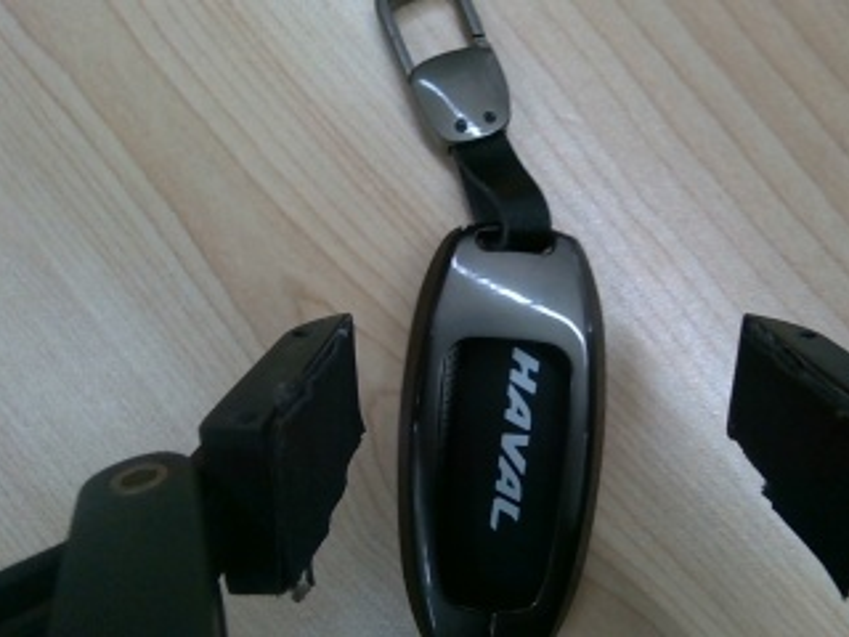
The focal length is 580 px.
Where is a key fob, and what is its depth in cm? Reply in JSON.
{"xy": [505, 359], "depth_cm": 11.5}
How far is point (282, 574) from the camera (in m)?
0.07
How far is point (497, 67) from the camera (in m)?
0.13
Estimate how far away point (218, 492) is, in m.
0.07
